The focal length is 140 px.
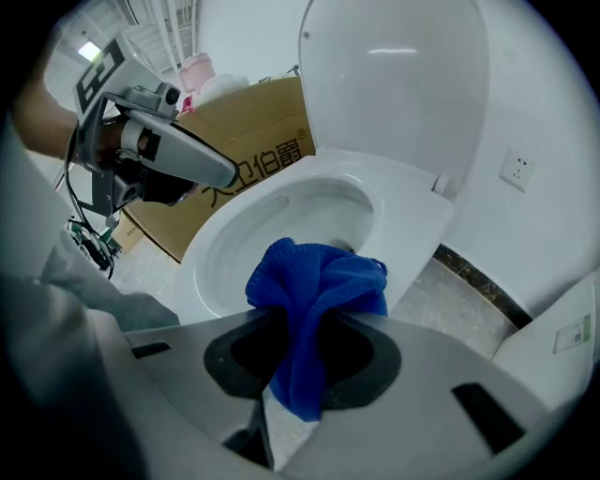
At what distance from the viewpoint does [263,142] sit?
38.0 centimetres

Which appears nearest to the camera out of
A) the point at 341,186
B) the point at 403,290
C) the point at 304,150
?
the point at 403,290

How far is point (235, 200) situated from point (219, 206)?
13.7 centimetres

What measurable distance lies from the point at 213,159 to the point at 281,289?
0.116 meters

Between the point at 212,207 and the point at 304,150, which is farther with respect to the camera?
the point at 304,150

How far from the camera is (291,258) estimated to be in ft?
0.367

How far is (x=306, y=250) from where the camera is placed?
4.51 inches

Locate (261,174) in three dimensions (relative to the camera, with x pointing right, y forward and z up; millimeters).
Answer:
(-137, 429, 200)

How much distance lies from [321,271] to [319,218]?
0.307 meters

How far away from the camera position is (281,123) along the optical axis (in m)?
0.371

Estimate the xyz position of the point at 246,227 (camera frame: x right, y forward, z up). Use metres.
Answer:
(-0.140, 0.333, 0.022)

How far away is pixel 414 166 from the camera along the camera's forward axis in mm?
189

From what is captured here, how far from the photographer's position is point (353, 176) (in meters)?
0.247

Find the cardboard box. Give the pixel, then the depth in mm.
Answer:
(252, 155), 383 mm

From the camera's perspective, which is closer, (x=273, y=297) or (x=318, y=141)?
(x=273, y=297)

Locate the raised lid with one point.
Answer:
(395, 84)

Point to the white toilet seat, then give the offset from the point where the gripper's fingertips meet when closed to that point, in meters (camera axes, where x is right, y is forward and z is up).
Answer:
(412, 225), offset (0.143, 0.044, 0.067)

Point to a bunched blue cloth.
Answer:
[319,280]

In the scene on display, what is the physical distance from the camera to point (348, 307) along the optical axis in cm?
9.7

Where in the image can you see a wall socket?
(517,171)

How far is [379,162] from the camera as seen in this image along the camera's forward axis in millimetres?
232

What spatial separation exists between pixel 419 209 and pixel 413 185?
0.050 m
